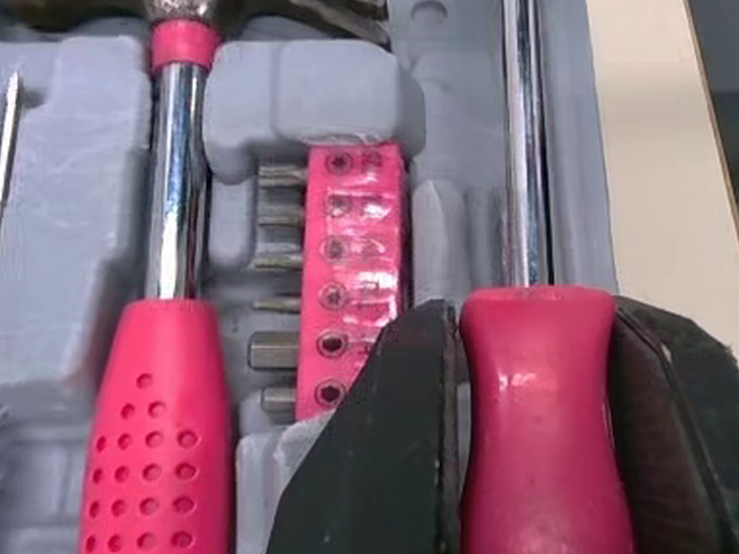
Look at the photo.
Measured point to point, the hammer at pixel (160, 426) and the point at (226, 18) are 7.0 centimetres apart.
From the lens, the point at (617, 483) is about 7.8 centimetres away.
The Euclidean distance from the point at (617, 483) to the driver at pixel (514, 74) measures 6.3 centimetres.
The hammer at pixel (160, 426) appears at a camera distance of 11.1 centimetres.
